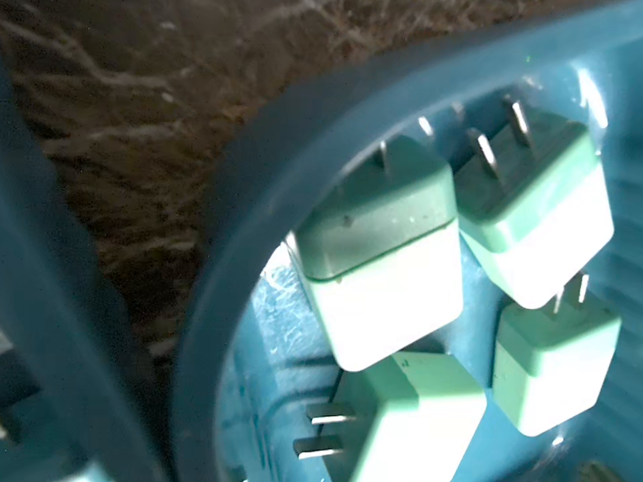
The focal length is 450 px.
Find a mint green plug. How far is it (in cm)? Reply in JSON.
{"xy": [402, 415], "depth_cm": 13.2}
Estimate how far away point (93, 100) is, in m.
0.09
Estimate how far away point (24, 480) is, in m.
0.10
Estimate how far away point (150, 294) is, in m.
0.12
